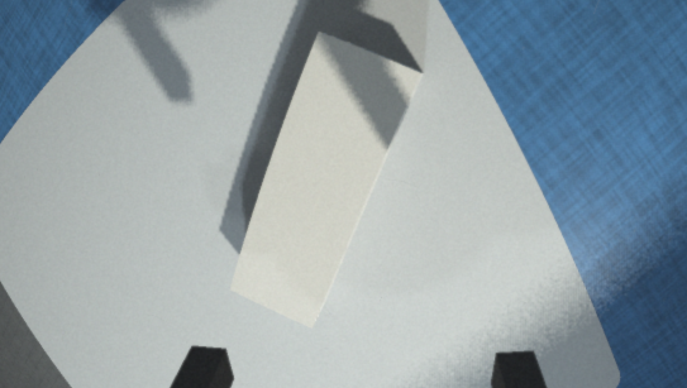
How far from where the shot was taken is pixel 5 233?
10.05 inches

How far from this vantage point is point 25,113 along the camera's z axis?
0.227 meters

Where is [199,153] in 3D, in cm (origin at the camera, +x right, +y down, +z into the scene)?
(-6.7, -1.9, 20.8)

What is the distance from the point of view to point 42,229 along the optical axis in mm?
245

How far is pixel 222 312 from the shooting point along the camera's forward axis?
22.9 cm

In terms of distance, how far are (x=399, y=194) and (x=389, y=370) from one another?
3.59 inches

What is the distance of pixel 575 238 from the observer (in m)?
0.182

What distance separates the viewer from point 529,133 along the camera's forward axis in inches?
6.91

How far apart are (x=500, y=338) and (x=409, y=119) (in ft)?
0.360

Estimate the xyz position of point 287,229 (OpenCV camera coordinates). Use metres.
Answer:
(-0.022, 0.014, 0.182)

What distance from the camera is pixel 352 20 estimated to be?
0.179 meters

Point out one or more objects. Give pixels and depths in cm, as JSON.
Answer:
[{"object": "block", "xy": [321, 176], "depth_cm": 17.3}]

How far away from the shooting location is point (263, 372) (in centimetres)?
23.4
